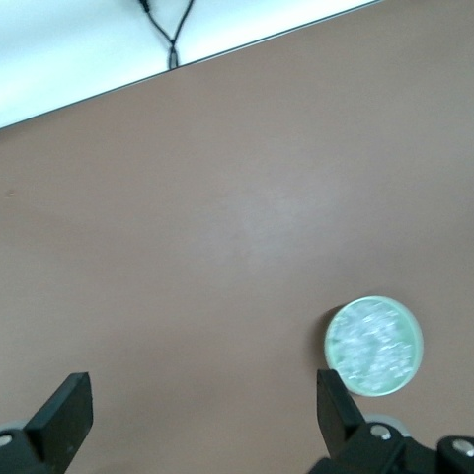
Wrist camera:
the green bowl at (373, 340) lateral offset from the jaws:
9 in right
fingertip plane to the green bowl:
14 in
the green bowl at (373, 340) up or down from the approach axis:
down
